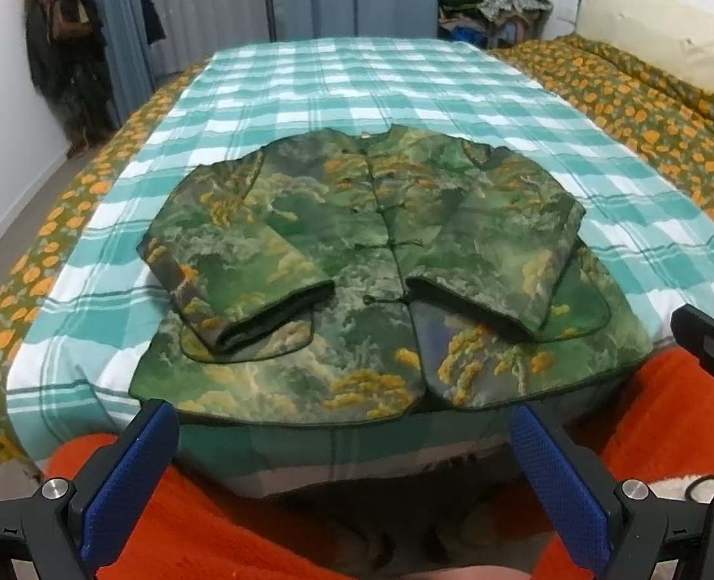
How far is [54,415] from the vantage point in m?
0.331

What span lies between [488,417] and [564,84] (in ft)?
4.370

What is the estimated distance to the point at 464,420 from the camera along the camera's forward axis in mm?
351

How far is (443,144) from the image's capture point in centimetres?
70.5

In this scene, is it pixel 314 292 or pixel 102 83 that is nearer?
pixel 314 292

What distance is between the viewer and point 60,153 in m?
2.017

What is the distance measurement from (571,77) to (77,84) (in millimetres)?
2706

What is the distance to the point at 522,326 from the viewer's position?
36.9cm

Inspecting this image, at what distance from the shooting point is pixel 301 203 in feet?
1.881

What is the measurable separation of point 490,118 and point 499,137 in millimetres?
124

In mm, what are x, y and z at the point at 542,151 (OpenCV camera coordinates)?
(420, -311, 795)

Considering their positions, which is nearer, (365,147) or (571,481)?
(571,481)

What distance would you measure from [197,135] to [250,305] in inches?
25.93

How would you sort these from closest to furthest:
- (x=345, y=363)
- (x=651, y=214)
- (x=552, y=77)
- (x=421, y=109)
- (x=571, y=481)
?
(x=571, y=481)
(x=345, y=363)
(x=651, y=214)
(x=421, y=109)
(x=552, y=77)

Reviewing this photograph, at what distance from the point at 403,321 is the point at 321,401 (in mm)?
117

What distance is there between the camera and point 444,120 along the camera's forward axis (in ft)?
2.937

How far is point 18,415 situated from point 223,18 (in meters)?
3.421

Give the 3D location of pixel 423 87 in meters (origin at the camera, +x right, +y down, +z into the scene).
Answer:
(0.206, -0.616, 1.096)

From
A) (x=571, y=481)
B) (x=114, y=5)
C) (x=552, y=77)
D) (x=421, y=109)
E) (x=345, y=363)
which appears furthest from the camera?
(x=114, y=5)

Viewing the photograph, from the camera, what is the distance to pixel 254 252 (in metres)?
0.457

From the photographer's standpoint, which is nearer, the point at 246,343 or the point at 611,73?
the point at 246,343

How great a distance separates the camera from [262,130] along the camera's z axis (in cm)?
84.4

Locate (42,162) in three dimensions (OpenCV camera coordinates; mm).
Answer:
(-1967, -816, 1843)
